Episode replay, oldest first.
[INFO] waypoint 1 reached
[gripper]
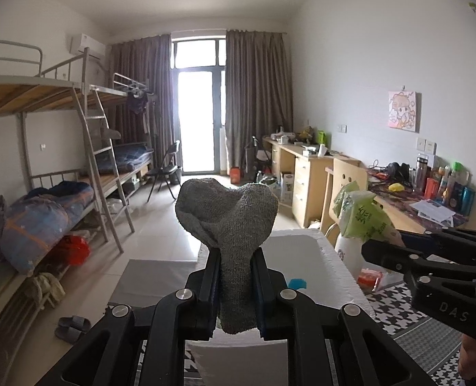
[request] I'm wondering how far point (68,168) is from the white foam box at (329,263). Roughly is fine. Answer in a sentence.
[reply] From the white foam box at (329,263) to point (68,168) it is 127 in.
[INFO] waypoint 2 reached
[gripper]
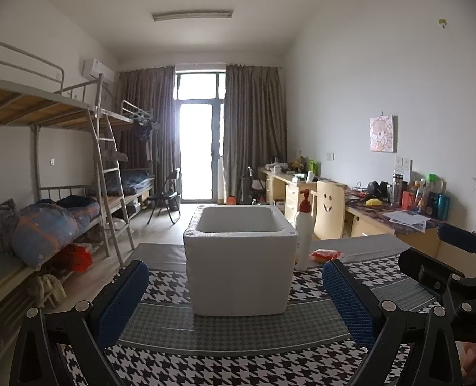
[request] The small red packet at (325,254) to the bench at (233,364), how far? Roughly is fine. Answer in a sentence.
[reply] In the real scene, the small red packet at (325,254) and the bench at (233,364) are separated by 15 in, point to point.
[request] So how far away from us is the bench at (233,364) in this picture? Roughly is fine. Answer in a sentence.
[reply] Looking through the camera, the bench at (233,364) is about 9 in away.
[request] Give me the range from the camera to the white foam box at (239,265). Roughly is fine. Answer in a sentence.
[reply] The range from the camera to the white foam box at (239,265) is 12 in.
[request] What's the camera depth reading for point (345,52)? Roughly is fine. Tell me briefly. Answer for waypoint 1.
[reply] The distance between the lens and point (345,52) is 65 in.
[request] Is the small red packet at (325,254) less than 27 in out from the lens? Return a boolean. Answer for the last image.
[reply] True
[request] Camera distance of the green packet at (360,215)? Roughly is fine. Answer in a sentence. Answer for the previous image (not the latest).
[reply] Judging by eye, the green packet at (360,215) is 6 in from the camera.
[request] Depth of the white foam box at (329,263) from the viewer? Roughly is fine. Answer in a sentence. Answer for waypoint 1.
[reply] The white foam box at (329,263) appears at a camera distance of 9 in.
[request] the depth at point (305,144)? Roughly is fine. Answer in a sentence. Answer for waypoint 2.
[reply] From where the picture was taken, point (305,144) is about 119 in away.
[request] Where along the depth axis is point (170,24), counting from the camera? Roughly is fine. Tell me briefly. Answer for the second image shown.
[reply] Point (170,24) lies at roughly 96 in from the camera.
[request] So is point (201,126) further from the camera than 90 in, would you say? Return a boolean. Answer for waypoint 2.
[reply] True
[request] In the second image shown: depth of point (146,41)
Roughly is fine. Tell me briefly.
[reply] Point (146,41) is at a depth of 109 in.
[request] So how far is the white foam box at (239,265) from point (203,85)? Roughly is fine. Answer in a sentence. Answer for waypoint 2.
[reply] The direct distance between the white foam box at (239,265) and point (203,85) works out to 163 in.
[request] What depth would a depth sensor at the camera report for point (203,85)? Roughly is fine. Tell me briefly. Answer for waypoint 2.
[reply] The range from the camera to point (203,85) is 146 in.
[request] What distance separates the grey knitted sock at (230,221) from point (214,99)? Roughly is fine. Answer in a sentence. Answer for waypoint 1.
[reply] A straight line from the grey knitted sock at (230,221) to point (214,99) would be 149 in long.
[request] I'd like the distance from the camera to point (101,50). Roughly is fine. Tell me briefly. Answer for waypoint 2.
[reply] Point (101,50) has a depth from the camera of 99 in.
